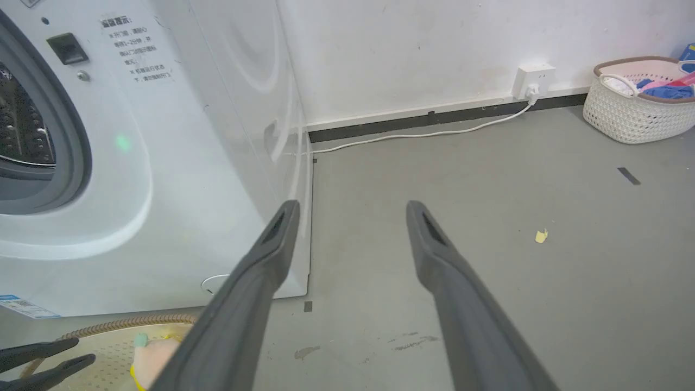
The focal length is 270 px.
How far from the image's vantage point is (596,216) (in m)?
0.571

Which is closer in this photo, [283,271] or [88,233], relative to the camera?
[283,271]

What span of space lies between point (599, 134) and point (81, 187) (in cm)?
115.2

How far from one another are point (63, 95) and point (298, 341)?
0.470m

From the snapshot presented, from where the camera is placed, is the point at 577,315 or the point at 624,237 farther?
the point at 624,237

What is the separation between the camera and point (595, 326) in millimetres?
428

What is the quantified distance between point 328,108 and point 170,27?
0.634 meters

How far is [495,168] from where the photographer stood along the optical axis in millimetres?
705

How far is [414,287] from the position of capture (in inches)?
20.40

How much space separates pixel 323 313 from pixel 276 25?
0.610 metres

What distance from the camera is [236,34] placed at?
316mm

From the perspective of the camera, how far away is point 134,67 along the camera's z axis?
200 mm

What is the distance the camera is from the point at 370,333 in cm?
47.2

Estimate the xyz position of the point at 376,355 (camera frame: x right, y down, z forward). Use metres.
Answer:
(0.053, 0.282, 0.447)

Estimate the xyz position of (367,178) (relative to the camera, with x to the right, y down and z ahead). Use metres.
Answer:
(0.062, -0.034, 0.740)

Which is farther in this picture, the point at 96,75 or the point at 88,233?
the point at 88,233

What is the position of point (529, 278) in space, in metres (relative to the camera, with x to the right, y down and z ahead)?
(0.356, 0.170, 0.502)

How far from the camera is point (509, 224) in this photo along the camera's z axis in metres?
0.589

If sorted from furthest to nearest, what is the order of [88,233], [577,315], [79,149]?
[577,315] > [88,233] > [79,149]

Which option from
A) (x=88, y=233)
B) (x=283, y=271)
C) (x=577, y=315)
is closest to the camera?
(x=283, y=271)

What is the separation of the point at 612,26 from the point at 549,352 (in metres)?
0.873

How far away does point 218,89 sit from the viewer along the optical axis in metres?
0.250

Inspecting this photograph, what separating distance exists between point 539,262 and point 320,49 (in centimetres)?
70.6
